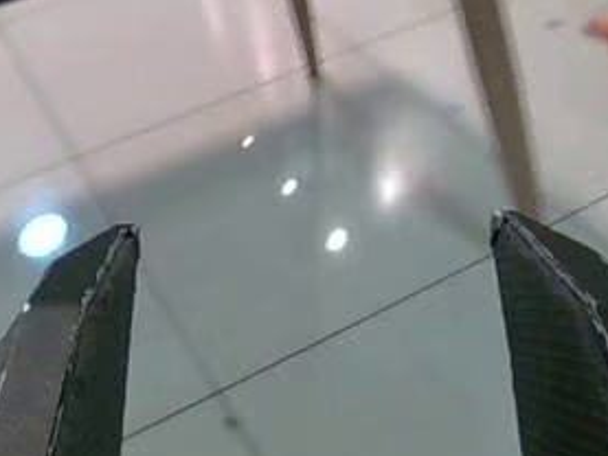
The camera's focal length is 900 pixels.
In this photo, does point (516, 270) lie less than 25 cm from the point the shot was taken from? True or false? true
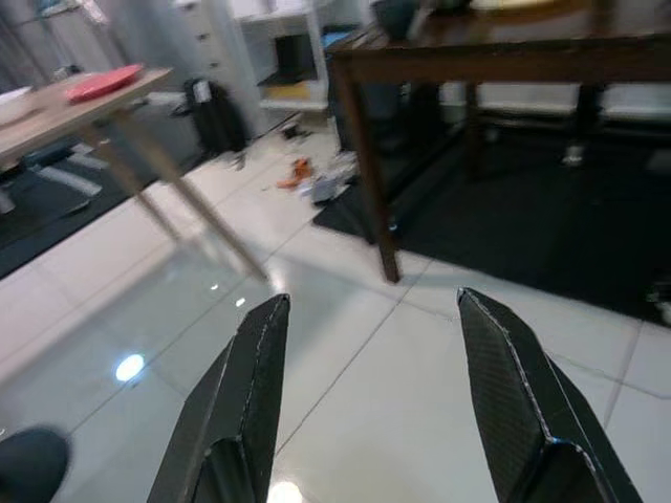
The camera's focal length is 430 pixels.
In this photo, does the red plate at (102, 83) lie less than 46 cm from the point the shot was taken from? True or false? false
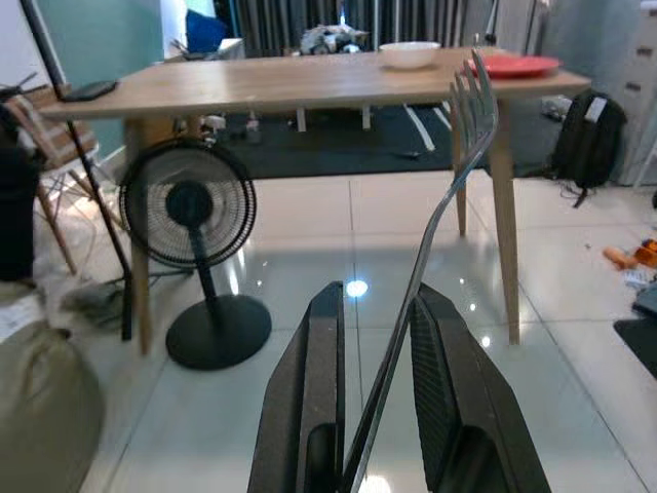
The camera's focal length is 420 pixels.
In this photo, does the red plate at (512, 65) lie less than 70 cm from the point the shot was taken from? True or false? false
